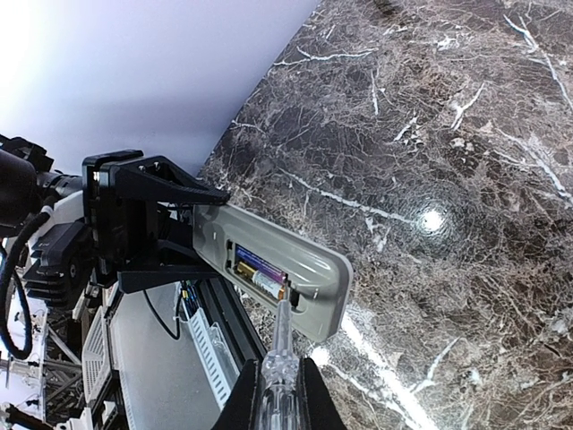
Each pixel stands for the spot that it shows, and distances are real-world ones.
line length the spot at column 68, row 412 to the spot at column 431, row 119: 4.037 m
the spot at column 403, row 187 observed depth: 0.309 m
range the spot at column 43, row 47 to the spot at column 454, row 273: 0.767 m
